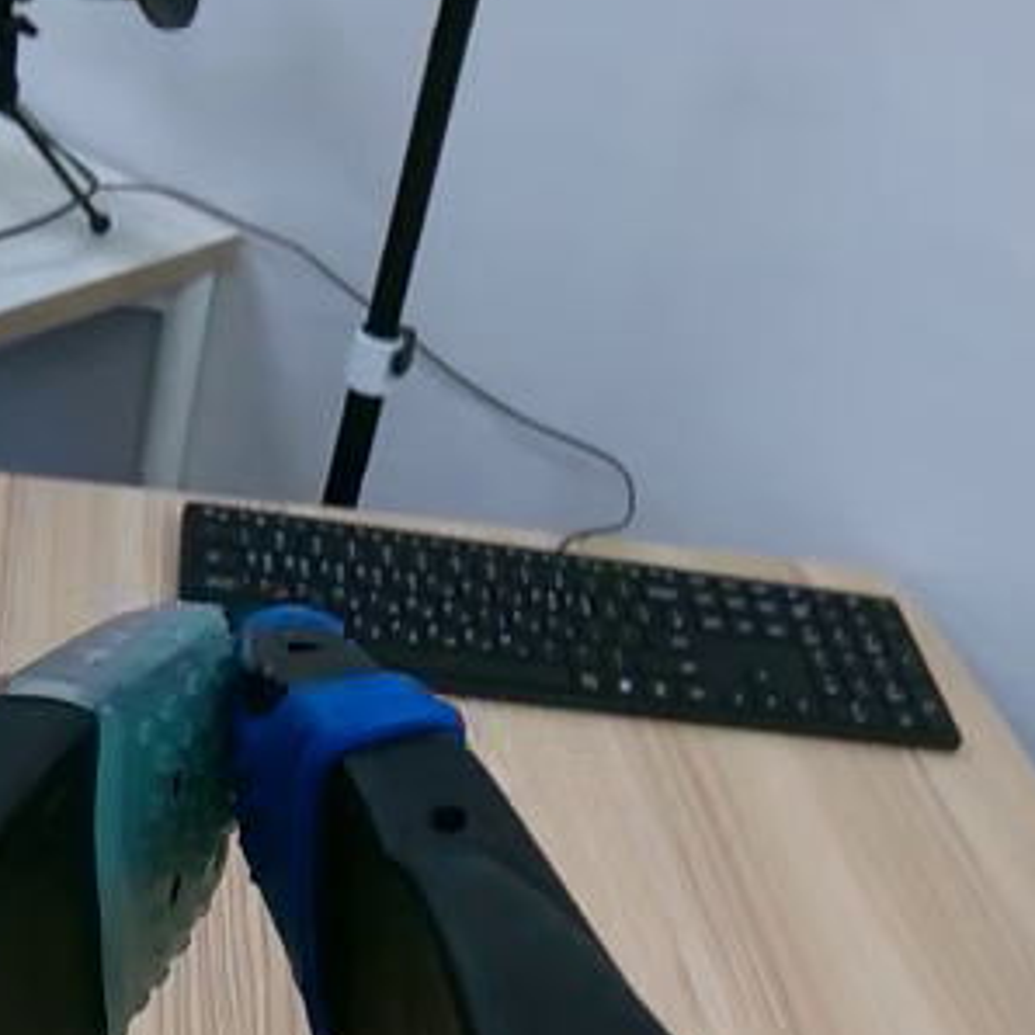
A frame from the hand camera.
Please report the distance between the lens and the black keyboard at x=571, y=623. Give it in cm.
Estimated at 70.4 centimeters.
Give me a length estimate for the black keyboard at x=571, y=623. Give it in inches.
I'd put the black keyboard at x=571, y=623 at 16.0 inches.
